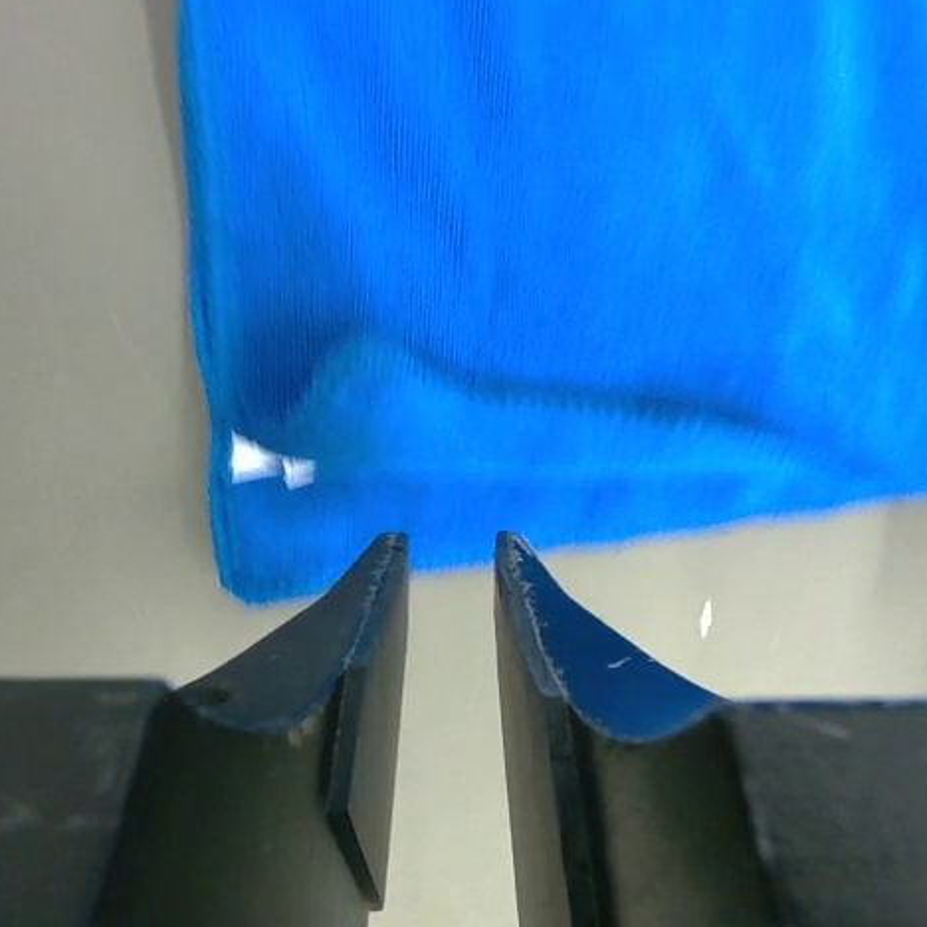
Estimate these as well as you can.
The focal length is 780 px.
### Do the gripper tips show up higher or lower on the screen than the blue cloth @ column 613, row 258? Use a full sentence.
In the picture, the gripper tips appear lower than the blue cloth @ column 613, row 258.

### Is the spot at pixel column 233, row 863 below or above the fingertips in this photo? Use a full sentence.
In the photo, the spot at pixel column 233, row 863 is below the fingertips.

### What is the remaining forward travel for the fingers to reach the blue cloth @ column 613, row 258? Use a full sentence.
Counting only the direction the gripper points, the blue cloth @ column 613, row 258 is ahead of the jaw tips by 3.3 inches.

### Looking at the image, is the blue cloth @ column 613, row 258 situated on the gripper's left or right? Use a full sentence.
The blue cloth @ column 613, row 258 is positioned to the gripper's right.

